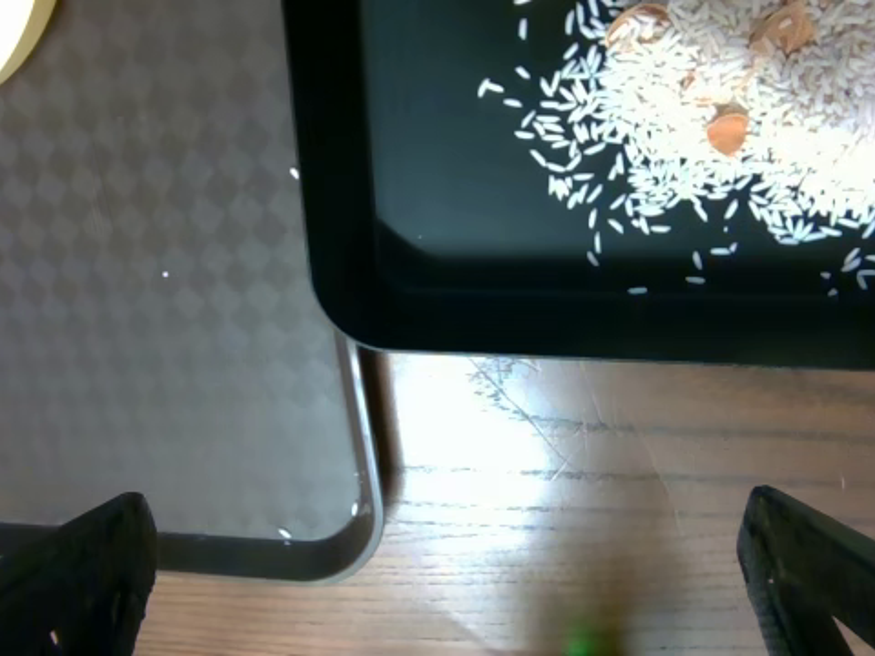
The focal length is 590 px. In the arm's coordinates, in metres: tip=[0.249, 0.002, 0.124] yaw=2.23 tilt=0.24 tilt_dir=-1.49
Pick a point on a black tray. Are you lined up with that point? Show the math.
Black tray: at (451, 270)
Spot straight below the gripper: (504, 330)
Offset right in the picture ~ -0.023 m
Offset up in the picture ~ 0.016 m
Picture right, in the arm's axes = (cos(yaw), sin(yaw)) = (cos(2.23), sin(2.23)) = (-0.612, 0.790)
Picture up, in the arm's axes = (-sin(yaw), cos(yaw)) = (-0.790, -0.612)
Move = offset right * picture right + offset up * picture up = -0.023 * (-0.612, 0.790) + 0.016 * (-0.790, -0.612) = (0.001, -0.028) m
New position = tip + move = (0.249, 0.002) + (0.001, -0.028) = (0.250, -0.026) m
Distance to move = sqrt(0.001**2 + (-0.028)**2) = 0.028 m
Lined up (within 0.02 m)? 0.028 >= 0.02, so no
